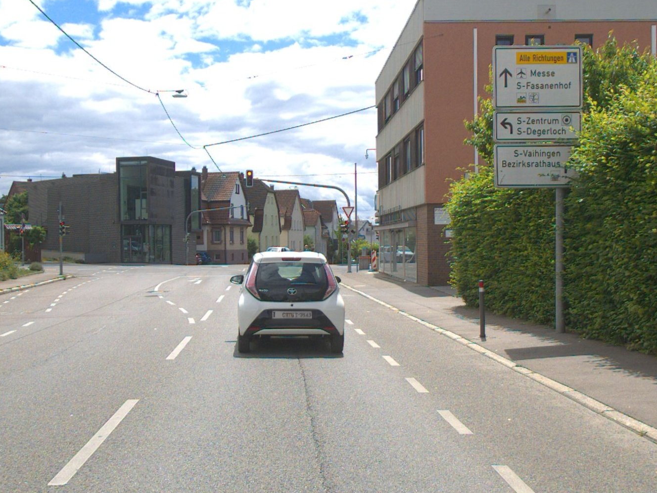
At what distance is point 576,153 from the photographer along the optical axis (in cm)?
1344

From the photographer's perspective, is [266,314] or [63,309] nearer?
[266,314]

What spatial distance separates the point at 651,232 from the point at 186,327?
8928mm

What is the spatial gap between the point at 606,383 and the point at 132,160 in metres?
71.2

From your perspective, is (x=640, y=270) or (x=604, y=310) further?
(x=604, y=310)

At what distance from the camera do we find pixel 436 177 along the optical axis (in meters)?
30.2

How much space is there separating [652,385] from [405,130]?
2685 cm

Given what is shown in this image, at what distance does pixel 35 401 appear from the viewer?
7983 millimetres

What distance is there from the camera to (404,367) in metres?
10.5

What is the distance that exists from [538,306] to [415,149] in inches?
718

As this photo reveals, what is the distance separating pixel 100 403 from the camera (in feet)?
26.0

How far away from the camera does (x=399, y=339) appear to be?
13.8 meters

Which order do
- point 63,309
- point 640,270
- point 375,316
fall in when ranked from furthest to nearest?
point 63,309, point 375,316, point 640,270

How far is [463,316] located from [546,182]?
4.92m

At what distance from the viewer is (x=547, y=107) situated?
13419mm

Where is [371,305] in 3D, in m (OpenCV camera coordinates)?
(1.16, 1.54, 21.86)

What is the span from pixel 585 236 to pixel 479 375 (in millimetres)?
4064

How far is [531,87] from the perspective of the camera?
13394 mm

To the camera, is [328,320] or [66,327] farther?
[66,327]

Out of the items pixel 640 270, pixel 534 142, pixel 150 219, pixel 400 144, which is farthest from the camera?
pixel 150 219

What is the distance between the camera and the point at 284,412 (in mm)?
7450

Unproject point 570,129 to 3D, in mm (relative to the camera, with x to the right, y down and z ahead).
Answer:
(4033, -1850, 13410)

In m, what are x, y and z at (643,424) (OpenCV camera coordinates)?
(2.75, 1.48, 7.02)
